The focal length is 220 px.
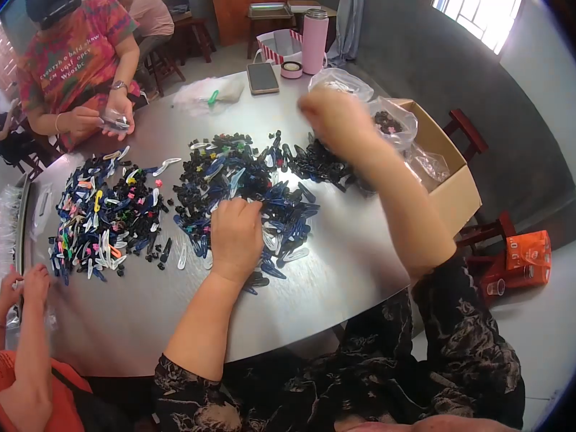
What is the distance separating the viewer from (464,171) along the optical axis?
0.569 meters

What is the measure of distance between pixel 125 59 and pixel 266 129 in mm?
543

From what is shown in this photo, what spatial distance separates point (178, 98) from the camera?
49.6cm

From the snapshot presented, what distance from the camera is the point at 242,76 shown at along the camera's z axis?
536 mm

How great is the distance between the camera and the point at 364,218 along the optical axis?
421 mm

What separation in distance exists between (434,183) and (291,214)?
0.598 meters

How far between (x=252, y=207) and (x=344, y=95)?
0.208 meters

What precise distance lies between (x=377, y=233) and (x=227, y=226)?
0.288 metres

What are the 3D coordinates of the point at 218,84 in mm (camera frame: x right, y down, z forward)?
(-182, -361, 505)

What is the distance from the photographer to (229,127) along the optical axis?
0.461 m

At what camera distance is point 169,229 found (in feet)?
1.219

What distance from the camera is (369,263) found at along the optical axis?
0.435 metres

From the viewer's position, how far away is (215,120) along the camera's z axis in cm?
47.2

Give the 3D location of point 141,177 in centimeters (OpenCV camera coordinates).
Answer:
(-32.0, -8.6, 40.4)

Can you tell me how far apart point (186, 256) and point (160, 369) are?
0.204 m

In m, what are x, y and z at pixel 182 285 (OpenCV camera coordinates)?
(-0.183, 0.121, 0.343)

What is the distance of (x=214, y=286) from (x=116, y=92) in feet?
1.855

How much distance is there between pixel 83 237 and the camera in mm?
315
